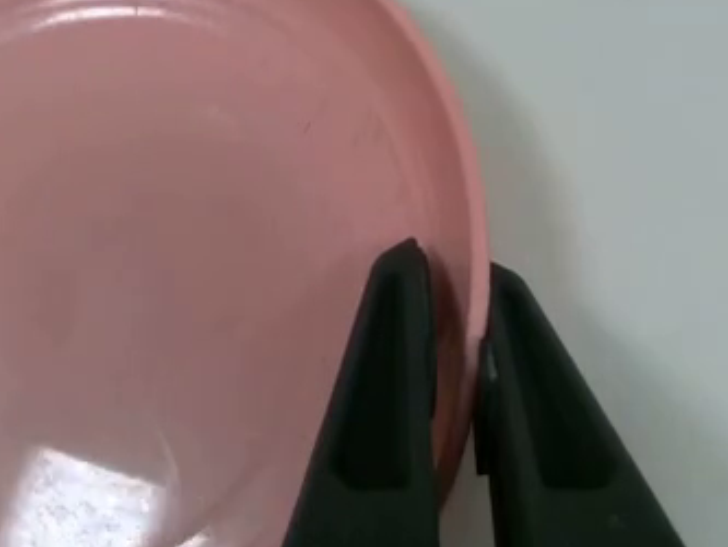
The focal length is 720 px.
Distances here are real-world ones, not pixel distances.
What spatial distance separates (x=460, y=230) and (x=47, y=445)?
8.9 centimetres

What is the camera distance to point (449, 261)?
0.406 ft

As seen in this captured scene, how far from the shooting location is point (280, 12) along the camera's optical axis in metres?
0.155

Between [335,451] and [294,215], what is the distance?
7.3 cm

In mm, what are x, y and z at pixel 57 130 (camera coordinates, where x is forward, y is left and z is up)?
(163, 69, 32)

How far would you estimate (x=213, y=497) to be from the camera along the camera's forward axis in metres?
0.132

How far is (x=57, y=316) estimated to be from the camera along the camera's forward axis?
0.488ft

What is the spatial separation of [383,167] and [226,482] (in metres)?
0.067

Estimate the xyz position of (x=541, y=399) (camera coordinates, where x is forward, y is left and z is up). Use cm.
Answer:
(9.1, -2.3, -1.6)

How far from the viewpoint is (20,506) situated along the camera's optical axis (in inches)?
5.33

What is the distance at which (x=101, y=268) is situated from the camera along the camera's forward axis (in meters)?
0.151

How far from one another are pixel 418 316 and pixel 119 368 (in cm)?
7.0

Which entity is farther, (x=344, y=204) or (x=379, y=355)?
(x=344, y=204)

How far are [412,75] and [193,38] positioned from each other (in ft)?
0.185

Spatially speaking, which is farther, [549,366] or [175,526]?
[175,526]

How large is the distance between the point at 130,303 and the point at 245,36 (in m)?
0.063

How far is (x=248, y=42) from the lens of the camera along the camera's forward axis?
15.8cm

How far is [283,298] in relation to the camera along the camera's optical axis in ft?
0.472

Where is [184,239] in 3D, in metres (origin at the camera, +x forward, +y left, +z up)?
(0.151, 0.038, 0.007)

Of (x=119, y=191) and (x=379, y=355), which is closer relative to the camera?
(x=379, y=355)

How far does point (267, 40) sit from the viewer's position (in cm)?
15.6
